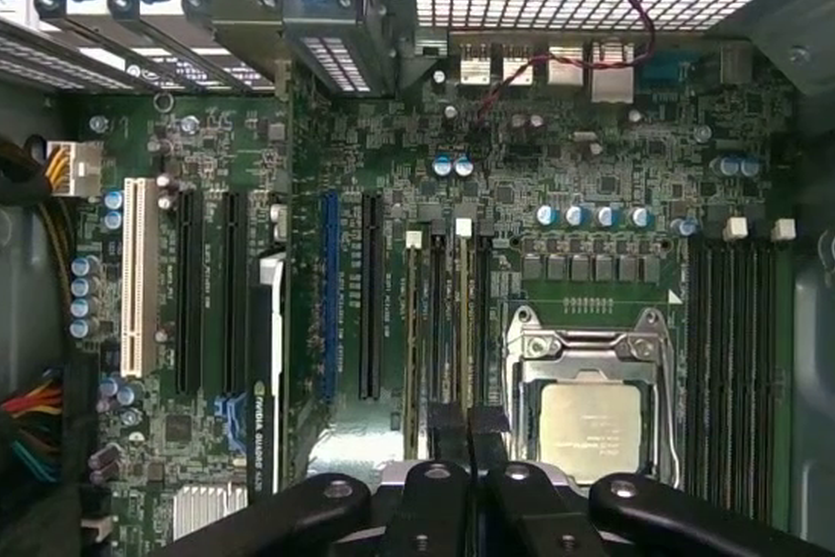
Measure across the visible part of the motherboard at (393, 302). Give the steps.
Actual span ≈ 31.7 cm
Edge pixels: (74, 318), (790, 283)
Span in the image = √((790 - 74)² + (318 - 283)²) = 717 px
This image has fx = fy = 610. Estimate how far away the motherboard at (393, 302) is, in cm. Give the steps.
Depth = focal length · actual span / span in the image = 610 · 31.7 / 717 = 27.0 cm
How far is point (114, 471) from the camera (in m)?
0.267
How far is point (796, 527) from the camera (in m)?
0.259
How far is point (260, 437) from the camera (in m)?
0.199
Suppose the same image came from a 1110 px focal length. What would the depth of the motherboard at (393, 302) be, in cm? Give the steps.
Depth = focal length · actual span / span in the image = 1110 · 31.7 / 717 = 49.1 cm
